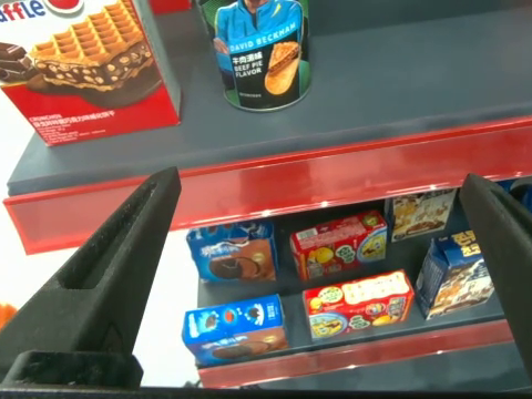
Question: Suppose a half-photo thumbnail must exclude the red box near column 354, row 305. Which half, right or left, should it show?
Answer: Left.

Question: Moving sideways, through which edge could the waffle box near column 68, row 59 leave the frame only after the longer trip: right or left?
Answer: Right.

